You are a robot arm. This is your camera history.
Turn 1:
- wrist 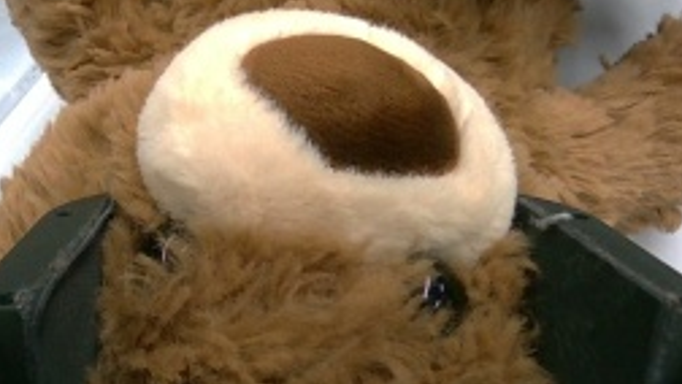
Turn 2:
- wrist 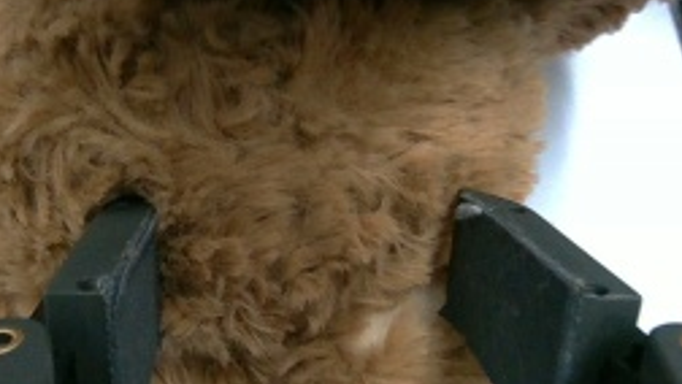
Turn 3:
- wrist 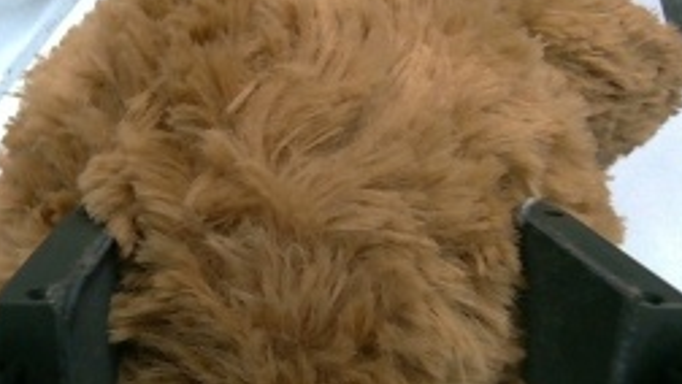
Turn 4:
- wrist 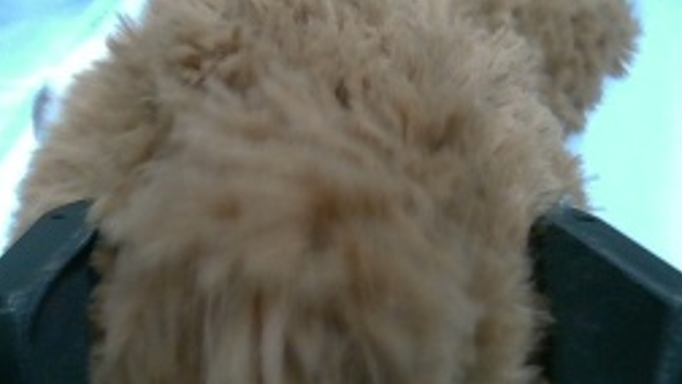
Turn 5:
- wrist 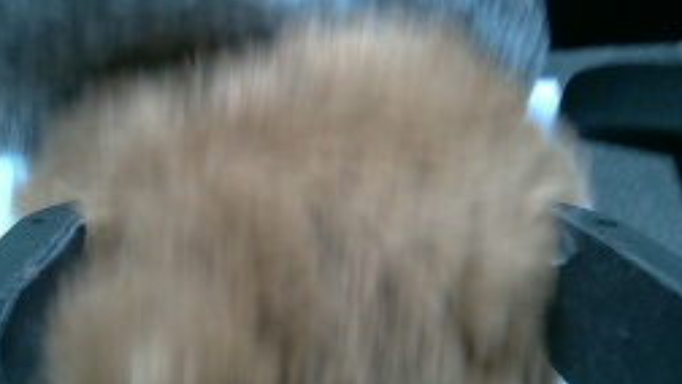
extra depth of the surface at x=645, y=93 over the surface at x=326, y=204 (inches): 13.8
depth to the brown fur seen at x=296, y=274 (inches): 2.9
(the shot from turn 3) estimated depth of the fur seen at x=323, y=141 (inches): 3.1
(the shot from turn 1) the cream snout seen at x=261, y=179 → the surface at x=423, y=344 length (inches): 1.3
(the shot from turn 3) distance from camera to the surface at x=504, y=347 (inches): 3.3
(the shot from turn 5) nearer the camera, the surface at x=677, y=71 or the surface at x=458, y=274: surface at x=458, y=274
